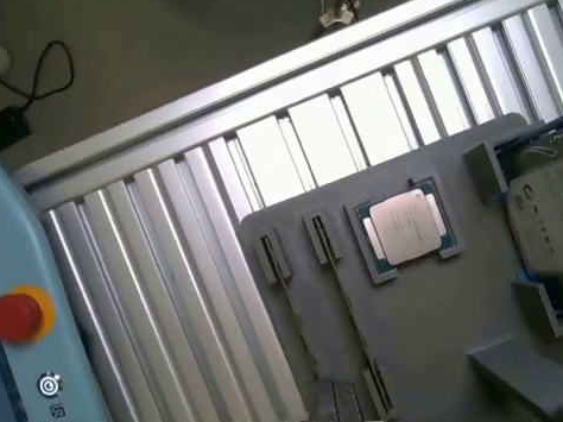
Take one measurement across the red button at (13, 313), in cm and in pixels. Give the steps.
Physical size ≈ 2.9 cm
Opposite edges: (13, 294), (13, 340)
Size in the image = 340 − 294 = 46 px
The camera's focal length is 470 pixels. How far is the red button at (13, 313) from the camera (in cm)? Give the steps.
Depth = focal length × physical size / size in the image = 470 × 2.9 / 46 = 29.6 cm
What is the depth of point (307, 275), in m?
0.328
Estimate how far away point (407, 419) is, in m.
0.324
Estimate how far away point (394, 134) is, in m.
0.329
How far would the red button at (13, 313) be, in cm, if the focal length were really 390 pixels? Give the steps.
Depth = focal length × physical size / size in the image = 390 × 2.9 / 46 = 24.6 cm
